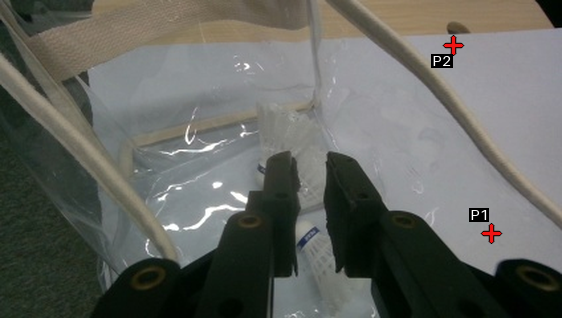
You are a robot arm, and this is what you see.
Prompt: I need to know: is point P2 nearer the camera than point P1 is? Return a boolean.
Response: False

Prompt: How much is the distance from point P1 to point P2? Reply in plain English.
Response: Straight line: 28.4 cm.

